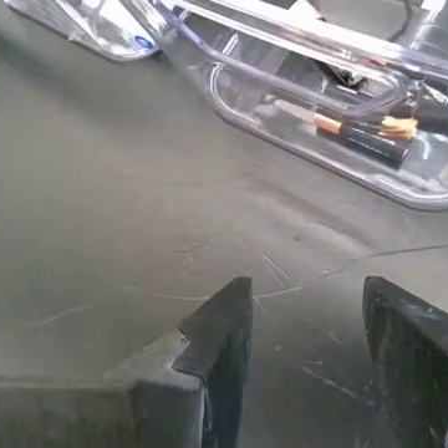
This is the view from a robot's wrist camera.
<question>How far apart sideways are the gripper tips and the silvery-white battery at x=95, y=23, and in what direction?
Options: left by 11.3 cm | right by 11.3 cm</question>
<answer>left by 11.3 cm</answer>
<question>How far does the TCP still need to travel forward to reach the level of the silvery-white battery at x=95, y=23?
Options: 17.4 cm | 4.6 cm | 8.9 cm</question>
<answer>17.4 cm</answer>
